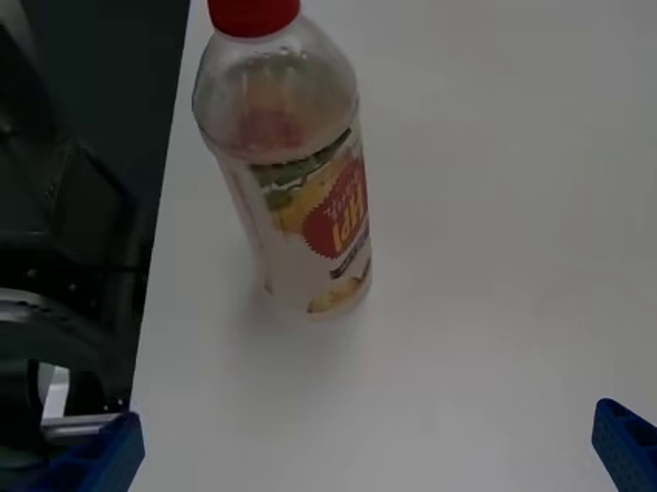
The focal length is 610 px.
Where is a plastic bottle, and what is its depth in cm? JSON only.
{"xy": [286, 146], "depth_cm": 23.1}
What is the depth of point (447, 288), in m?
0.360
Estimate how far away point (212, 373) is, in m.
0.335
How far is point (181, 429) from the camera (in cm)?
32.0
